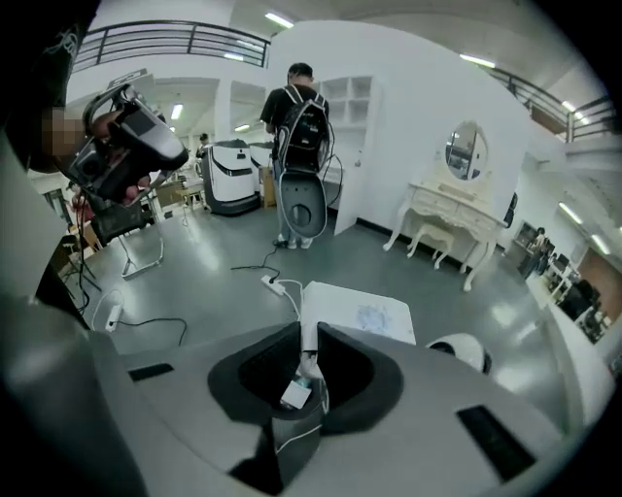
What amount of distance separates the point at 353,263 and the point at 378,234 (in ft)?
2.680

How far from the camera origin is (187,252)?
1.218 m

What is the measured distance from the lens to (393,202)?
5.276ft

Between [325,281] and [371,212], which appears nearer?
[325,281]

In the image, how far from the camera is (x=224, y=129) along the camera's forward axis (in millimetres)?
1874

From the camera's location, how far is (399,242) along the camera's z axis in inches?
67.56

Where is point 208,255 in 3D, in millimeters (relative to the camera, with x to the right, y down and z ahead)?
(-952, 36, 1219)

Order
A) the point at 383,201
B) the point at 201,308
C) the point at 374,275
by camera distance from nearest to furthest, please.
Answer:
1. the point at 201,308
2. the point at 374,275
3. the point at 383,201

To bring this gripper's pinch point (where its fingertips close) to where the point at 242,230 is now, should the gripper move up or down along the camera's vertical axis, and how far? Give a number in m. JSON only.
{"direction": "up", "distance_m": 0.307}

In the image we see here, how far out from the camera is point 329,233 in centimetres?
173.5

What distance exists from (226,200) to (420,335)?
2.482 m

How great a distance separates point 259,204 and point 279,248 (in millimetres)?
1204

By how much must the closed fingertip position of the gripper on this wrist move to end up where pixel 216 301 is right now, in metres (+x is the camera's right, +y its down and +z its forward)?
(-0.614, 0.275, 0.744)

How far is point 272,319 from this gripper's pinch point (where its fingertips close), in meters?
0.806

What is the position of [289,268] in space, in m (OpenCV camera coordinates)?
(-0.169, 0.135, 1.181)

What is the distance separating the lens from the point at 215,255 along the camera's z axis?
122.8cm

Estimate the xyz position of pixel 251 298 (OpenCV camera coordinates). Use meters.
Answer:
(-0.388, 0.308, 0.908)

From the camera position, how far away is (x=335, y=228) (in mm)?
1643

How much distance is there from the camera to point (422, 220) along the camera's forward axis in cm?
133.0

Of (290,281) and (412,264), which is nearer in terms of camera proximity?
(290,281)

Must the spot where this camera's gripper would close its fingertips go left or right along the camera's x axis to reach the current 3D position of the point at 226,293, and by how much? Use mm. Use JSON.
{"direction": "left", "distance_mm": 563}

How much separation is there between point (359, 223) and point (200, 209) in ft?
8.788

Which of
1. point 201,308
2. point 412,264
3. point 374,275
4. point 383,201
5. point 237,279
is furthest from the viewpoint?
point 383,201

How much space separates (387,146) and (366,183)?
52.4cm

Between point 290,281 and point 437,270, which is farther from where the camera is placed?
point 437,270

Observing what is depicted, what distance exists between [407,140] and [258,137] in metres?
5.914

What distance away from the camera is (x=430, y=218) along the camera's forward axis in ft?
4.047
